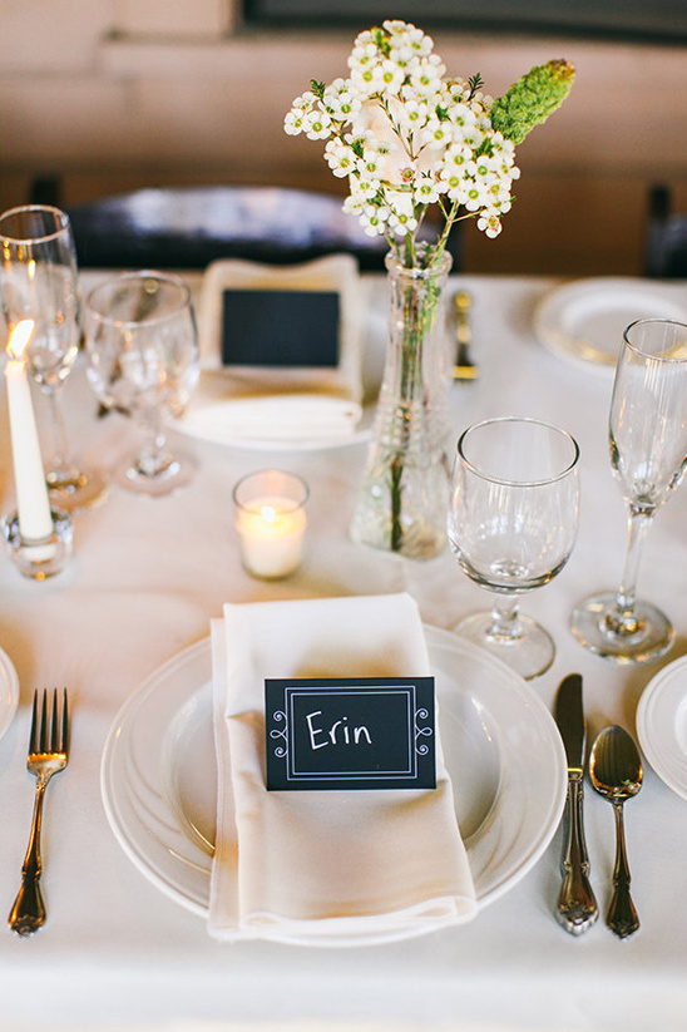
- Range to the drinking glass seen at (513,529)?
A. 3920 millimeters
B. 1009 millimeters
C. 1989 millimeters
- B. 1009 millimeters
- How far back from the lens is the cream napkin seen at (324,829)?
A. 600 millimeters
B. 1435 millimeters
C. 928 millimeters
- C. 928 millimeters
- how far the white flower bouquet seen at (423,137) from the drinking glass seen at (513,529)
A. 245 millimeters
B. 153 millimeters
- A. 245 millimeters
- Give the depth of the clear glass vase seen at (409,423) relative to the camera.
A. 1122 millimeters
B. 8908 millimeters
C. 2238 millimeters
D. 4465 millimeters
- A. 1122 millimeters
